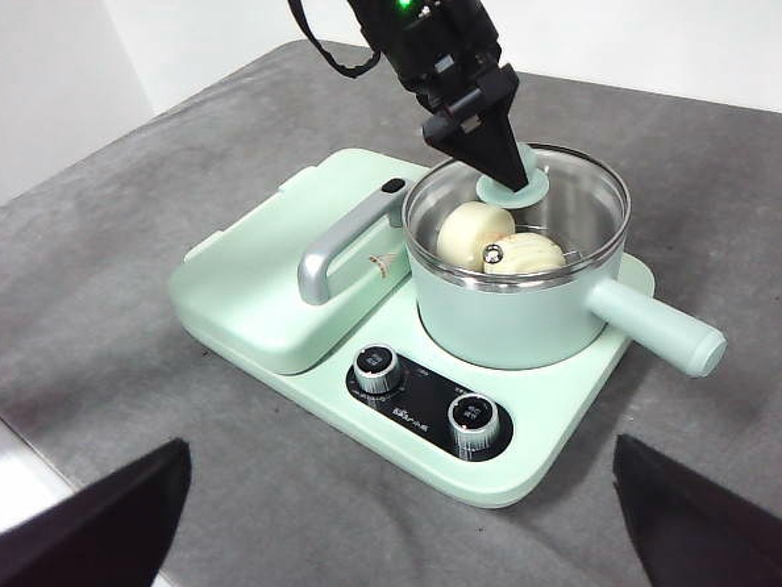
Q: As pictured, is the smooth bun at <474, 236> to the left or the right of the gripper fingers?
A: right
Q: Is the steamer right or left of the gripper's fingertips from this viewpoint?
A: right
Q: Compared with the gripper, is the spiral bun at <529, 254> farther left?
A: no
